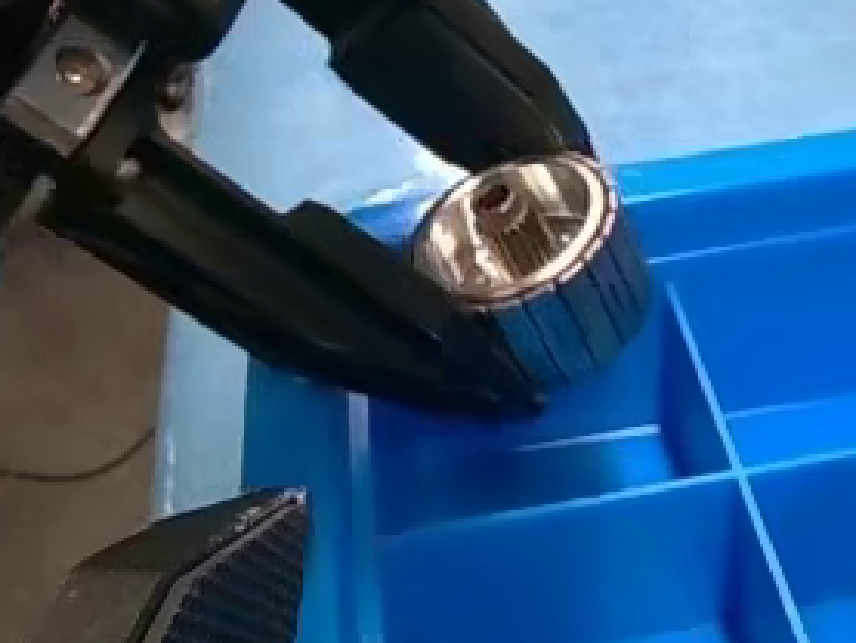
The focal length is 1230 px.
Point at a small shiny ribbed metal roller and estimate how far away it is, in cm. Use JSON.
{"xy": [526, 245], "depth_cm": 19.0}
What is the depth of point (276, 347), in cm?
17.8
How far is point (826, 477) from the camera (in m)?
0.200
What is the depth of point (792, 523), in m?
0.206
